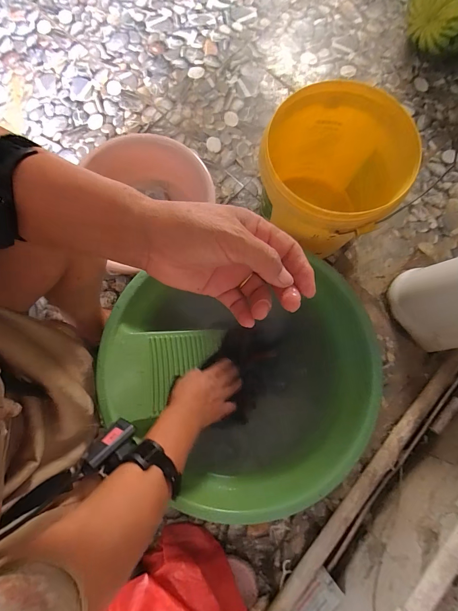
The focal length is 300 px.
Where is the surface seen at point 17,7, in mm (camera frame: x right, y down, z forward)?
(-608, -858, 876)

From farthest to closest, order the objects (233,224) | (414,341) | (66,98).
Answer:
(66,98)
(414,341)
(233,224)

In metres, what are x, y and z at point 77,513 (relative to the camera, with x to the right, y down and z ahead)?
(-0.142, 0.195, 0.284)

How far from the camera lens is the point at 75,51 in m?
0.846

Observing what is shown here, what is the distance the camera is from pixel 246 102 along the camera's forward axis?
2.745 ft

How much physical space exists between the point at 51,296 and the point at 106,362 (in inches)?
5.86

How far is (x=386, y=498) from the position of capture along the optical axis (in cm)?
65.1

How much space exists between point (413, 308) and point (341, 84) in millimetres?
454

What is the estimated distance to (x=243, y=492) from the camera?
51.5 cm

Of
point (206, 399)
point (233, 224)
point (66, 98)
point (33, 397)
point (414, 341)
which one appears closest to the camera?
point (233, 224)

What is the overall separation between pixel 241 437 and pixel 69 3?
126.1 cm

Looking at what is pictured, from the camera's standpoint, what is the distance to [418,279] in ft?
2.140

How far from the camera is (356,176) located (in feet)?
2.247

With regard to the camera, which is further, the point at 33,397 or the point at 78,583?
the point at 33,397

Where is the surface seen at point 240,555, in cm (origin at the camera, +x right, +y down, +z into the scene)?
(2.4, 50.5, 61.4)

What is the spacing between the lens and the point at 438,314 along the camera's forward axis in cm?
59.4

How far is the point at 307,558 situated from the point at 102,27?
140.9 centimetres

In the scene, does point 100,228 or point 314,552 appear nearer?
point 100,228

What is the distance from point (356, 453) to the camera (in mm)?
515

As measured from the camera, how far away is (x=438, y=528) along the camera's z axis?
51.3 centimetres

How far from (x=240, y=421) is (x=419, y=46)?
1.083 meters

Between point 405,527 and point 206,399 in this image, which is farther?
point 405,527

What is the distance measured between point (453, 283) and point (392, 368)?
0.239 meters
